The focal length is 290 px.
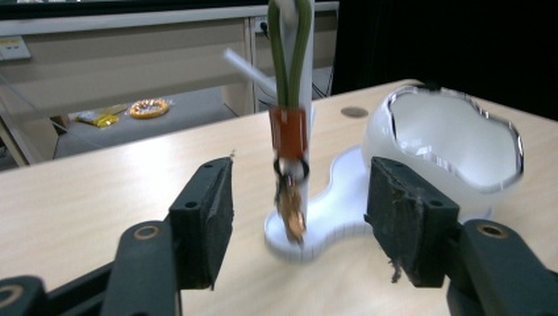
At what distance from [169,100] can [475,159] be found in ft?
7.59

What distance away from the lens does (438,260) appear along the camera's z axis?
73 millimetres

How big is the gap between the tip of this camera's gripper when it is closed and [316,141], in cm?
31.6

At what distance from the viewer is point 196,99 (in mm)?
2319

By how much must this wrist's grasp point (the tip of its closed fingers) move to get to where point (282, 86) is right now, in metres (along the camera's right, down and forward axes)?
(-0.008, -0.049, 0.052)

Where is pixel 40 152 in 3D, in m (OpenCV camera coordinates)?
(-1.209, -0.031, 1.433)

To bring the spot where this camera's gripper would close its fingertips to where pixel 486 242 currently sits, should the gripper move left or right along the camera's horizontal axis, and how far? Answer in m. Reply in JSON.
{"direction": "right", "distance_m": 0.035}

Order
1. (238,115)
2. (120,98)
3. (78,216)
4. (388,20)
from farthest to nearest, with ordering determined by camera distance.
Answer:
(238,115), (120,98), (388,20), (78,216)

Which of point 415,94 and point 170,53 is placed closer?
point 415,94

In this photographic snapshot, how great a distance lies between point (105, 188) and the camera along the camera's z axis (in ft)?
1.10

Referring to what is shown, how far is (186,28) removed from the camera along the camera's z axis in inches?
54.35

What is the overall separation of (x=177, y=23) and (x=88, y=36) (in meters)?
0.38

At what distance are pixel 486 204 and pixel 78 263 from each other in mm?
342

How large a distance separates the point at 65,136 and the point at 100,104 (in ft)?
2.22

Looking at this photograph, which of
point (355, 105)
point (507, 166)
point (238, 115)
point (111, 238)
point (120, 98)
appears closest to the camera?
point (507, 166)

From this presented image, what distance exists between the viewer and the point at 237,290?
22.3 centimetres

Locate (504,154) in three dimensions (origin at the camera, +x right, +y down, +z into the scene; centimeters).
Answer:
(20.5, -0.3, 25.7)

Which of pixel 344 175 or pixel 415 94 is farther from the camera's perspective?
pixel 344 175

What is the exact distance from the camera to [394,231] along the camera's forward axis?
0.280 feet

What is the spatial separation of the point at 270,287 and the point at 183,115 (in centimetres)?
201.8

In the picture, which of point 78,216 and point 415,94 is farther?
point 78,216

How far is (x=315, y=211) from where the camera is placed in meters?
0.28

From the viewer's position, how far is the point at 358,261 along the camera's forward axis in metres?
0.24

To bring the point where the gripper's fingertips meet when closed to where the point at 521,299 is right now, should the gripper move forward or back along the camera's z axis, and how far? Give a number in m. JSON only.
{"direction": "back", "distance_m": 0.067}

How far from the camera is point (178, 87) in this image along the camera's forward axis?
151.5 cm

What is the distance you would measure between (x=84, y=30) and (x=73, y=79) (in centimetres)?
22.3

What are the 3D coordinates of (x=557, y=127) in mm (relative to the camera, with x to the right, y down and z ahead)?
(434, -49, 443)
